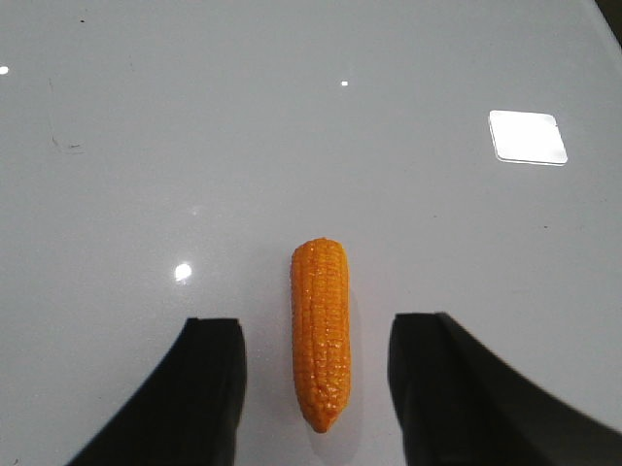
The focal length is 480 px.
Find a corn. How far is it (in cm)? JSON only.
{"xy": [321, 282], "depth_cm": 33.8}
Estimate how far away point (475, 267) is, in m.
0.40
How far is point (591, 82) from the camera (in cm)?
56.4
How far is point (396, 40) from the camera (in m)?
0.60
